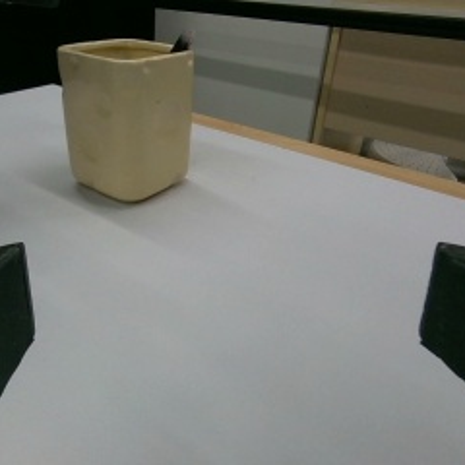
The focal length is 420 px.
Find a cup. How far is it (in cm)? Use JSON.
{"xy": [124, 80], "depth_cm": 27.8}
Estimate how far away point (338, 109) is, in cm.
145.4
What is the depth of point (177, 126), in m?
0.328
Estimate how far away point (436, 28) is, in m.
0.917
